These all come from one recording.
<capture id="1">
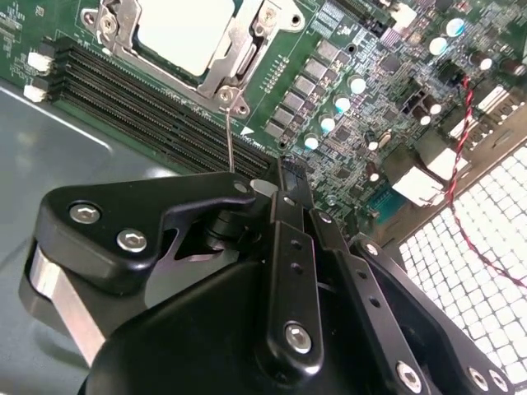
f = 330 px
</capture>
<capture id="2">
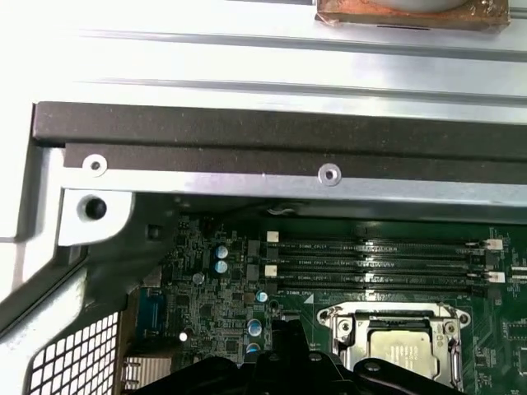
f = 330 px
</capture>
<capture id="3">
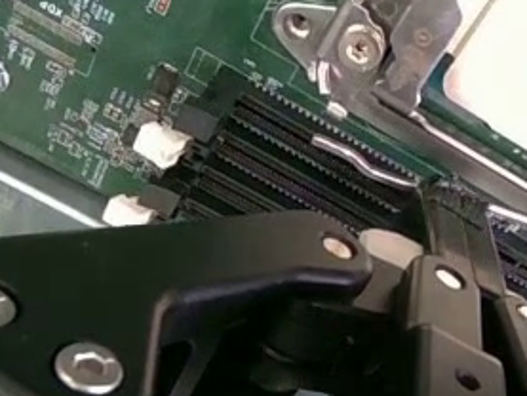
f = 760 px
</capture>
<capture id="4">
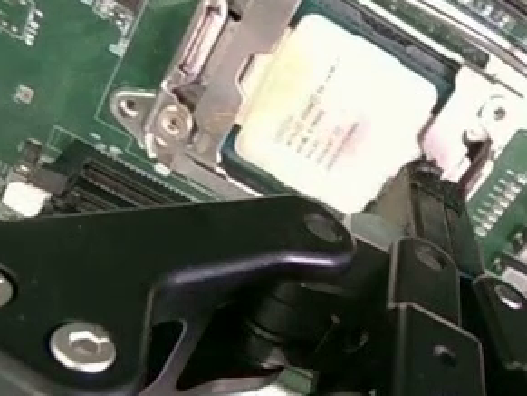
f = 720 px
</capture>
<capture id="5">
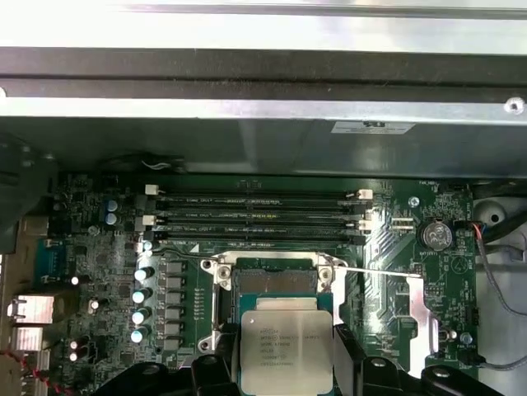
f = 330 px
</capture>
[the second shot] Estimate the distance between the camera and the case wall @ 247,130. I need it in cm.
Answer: 6.9 cm
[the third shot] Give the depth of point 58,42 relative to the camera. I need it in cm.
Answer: 16.8 cm
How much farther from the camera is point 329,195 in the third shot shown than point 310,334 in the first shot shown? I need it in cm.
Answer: 9.9 cm
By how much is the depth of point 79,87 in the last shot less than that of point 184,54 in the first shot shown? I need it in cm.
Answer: 8.4 cm
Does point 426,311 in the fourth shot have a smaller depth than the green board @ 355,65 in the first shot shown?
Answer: Yes
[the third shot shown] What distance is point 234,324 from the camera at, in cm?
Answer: 10.5 cm
